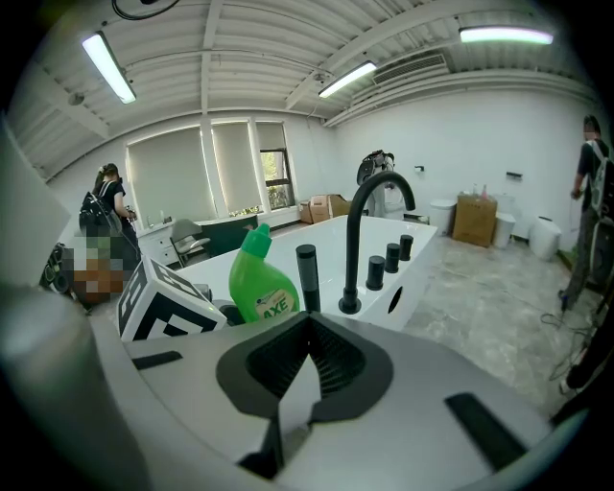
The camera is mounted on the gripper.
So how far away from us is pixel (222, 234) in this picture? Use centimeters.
203.0 centimeters.

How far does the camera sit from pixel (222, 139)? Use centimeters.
227.8 centimeters.

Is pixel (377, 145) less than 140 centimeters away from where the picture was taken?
No.

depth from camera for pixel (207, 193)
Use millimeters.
2450 millimeters.

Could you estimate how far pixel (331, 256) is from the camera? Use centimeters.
113.0 centimeters.

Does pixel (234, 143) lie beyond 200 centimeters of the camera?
Yes.

